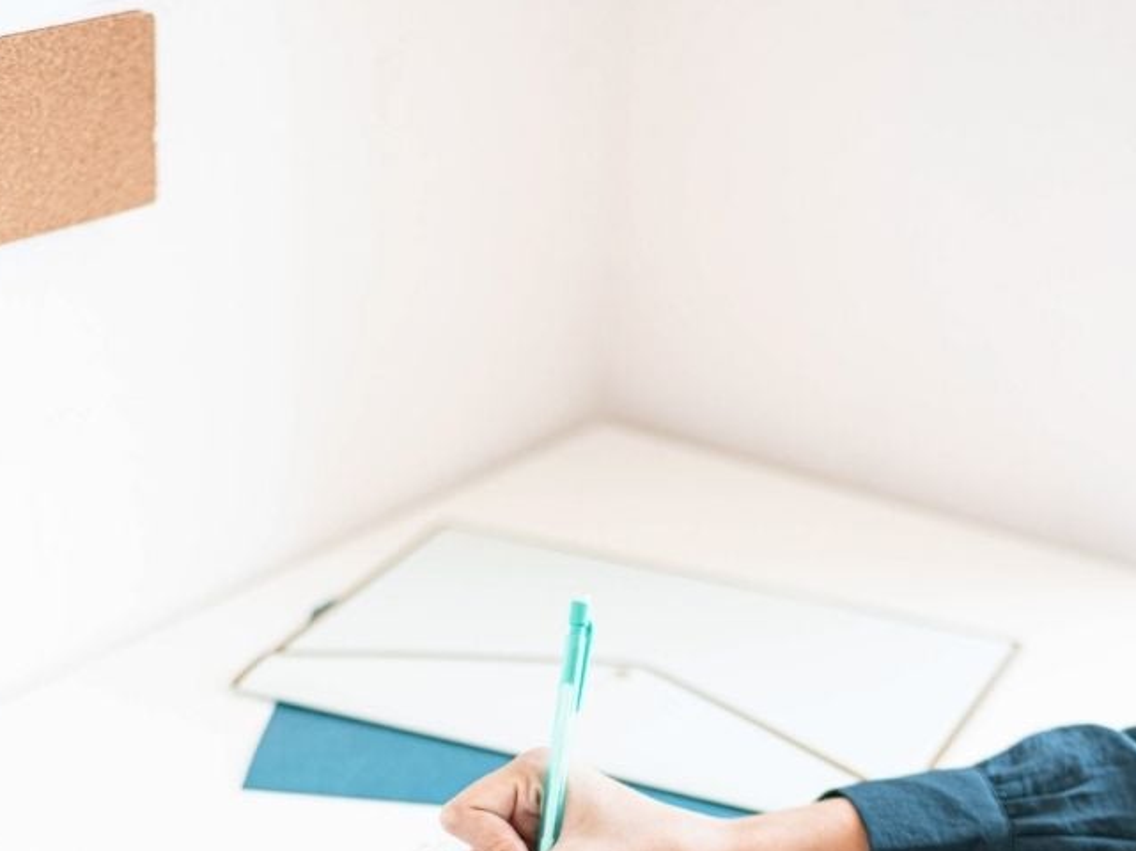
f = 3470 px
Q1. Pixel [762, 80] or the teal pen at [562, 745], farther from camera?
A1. pixel [762, 80]

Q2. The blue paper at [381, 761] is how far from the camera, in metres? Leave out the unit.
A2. 1.299

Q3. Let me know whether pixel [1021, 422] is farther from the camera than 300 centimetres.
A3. No

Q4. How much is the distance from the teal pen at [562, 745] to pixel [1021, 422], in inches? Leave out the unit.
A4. 18.8

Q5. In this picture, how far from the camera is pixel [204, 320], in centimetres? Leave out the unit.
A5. 138.0

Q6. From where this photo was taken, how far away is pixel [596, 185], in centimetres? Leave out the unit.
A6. 161.2

